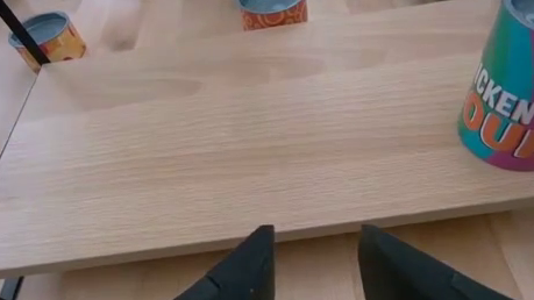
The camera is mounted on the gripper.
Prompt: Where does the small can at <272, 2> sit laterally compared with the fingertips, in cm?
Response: left by 2.4

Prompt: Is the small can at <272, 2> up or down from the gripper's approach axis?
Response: up

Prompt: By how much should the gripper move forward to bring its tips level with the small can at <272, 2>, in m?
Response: 0.276

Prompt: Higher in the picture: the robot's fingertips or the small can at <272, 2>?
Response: the small can at <272, 2>

